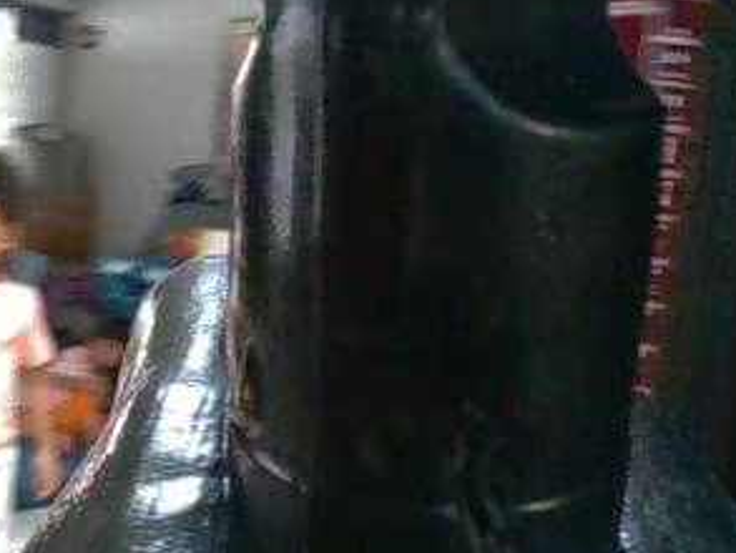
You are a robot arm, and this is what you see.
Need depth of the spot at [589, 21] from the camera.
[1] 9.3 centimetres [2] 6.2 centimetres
2
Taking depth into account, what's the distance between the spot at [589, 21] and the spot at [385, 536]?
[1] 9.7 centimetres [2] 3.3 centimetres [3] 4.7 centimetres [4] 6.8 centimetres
2
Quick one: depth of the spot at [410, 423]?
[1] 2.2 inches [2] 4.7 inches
1
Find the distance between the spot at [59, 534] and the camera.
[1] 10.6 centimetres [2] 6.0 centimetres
2
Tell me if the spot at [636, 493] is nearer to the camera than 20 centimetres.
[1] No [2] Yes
2
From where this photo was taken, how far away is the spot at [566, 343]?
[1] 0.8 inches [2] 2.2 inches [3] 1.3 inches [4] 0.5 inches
2
